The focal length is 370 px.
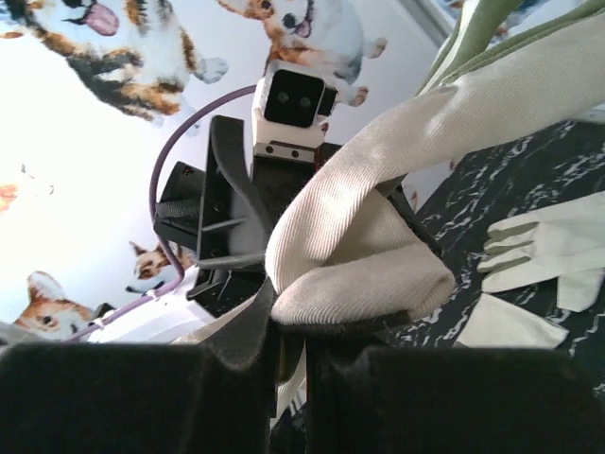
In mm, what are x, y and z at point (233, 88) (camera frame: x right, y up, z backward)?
(-133, 275, -712)

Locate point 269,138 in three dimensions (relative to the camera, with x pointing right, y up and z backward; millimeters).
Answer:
(-25, 70, -280)

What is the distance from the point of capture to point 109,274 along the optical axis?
78.6 centimetres

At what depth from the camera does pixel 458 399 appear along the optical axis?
0.030 m

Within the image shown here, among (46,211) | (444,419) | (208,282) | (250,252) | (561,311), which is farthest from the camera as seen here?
(46,211)

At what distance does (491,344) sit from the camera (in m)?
0.531

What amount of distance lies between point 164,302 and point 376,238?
34.2cm

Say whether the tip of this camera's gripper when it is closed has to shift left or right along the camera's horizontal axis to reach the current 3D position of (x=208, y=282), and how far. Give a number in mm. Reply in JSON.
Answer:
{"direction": "left", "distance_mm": 92}

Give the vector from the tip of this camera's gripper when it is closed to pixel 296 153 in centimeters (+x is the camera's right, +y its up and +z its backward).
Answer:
(-0.3, 7.8, -13.2)

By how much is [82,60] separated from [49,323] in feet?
1.794

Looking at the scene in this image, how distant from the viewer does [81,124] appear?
0.670m

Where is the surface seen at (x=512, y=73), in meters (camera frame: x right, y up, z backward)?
(0.056, 0.042, -0.098)

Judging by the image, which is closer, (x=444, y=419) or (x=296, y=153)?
(x=444, y=419)

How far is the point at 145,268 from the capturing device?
0.800 m

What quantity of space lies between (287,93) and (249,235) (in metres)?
0.136

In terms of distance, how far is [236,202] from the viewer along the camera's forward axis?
0.219 metres

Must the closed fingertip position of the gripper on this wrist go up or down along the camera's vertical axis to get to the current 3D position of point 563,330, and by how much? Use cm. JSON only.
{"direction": "down", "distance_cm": 10.8}

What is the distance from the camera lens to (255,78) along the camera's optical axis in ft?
2.347

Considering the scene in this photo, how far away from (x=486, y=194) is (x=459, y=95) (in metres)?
0.677

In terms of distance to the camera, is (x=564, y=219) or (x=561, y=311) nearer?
(x=561, y=311)

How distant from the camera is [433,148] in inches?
3.99

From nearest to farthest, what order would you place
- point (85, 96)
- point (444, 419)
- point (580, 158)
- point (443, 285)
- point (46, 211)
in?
point (444, 419)
point (443, 285)
point (580, 158)
point (85, 96)
point (46, 211)

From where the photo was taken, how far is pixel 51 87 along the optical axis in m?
0.638

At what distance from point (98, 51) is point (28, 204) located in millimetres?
316

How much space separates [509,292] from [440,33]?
52.6 cm

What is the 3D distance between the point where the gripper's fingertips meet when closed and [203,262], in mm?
91

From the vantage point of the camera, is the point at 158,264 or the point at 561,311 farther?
the point at 158,264
